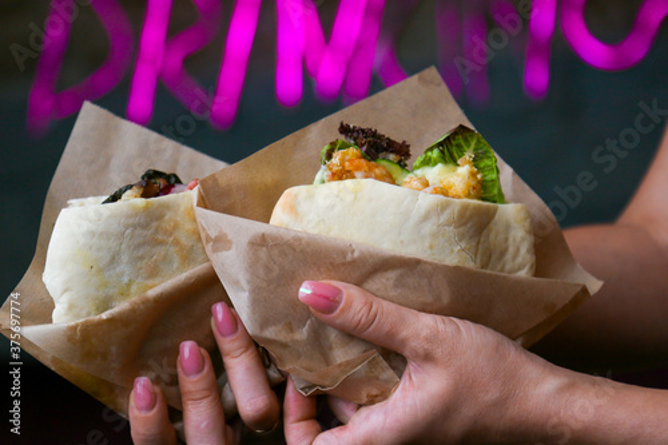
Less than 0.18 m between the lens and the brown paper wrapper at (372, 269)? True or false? false
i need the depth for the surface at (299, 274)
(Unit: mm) I'd estimate 433 mm.
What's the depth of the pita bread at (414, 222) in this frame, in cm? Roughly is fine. 43 cm, roughly.
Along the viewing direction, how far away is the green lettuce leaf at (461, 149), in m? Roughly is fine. Around 0.47 m.
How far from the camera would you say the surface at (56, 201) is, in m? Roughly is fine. About 0.56 m from the camera.
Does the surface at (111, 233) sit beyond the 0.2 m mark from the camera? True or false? true
